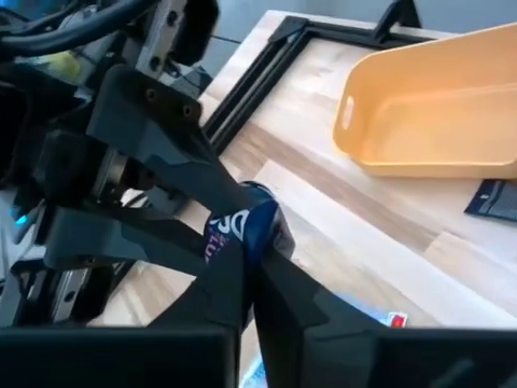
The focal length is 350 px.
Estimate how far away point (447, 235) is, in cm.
36.9
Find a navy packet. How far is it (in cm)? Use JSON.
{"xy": [516, 202], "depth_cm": 33.2}
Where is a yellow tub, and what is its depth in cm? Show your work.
Location: (450, 102)
Endpoints: (445, 38), (445, 178)
Apparent span = 178 - 38 = 140 px
Actual span ≈ 15.2 cm
Depth = focal length * actual span / apparent span = 350 * 15.2 / 140 = 38.0 cm
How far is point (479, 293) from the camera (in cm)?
33.2
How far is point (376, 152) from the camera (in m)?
0.455
